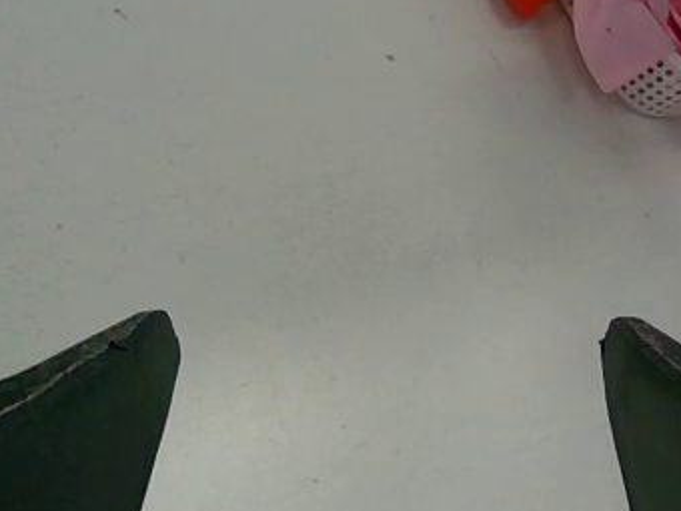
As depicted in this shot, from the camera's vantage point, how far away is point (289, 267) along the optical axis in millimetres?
507

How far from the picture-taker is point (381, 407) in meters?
0.492

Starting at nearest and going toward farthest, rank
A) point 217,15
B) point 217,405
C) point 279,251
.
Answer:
1. point 217,405
2. point 279,251
3. point 217,15

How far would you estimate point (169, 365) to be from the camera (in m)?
0.156

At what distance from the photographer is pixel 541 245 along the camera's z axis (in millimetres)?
609

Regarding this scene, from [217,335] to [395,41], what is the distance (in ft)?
0.986

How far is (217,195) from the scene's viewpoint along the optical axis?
507mm

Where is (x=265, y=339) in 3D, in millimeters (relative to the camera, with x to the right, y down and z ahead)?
(-44, 50, 479)

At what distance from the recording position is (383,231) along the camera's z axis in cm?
55.0

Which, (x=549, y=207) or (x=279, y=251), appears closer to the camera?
(x=279, y=251)

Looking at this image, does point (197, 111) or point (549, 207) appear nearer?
point (197, 111)

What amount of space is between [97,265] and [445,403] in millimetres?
231

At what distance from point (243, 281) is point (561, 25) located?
0.443 metres

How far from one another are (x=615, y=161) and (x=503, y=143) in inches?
4.98

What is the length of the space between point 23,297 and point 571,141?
0.461 meters

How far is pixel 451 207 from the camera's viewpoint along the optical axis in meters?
0.586

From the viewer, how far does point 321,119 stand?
1.867 ft

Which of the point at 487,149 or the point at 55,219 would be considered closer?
the point at 55,219

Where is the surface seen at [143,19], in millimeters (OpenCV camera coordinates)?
(-132, -159, 541)

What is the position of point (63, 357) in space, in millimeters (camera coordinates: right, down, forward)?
(-41, 15, 123)

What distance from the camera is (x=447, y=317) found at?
542mm

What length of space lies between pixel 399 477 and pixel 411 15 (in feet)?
1.258

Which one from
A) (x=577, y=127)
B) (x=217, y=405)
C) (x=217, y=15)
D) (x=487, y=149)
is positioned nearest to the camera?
(x=217, y=405)
